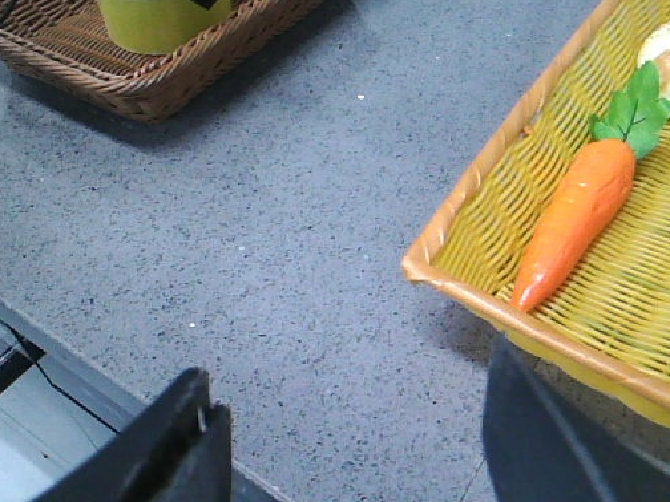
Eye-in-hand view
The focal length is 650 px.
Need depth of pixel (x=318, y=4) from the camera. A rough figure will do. 24 inches.
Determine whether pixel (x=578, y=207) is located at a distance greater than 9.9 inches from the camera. Yes.
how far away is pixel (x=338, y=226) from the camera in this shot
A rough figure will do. 17 inches.
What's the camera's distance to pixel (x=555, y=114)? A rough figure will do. 17 inches.
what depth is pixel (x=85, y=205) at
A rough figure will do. 18 inches.
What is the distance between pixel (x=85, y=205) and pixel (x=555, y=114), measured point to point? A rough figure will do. 13 inches.
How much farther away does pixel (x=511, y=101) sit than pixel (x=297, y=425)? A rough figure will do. 7 inches.
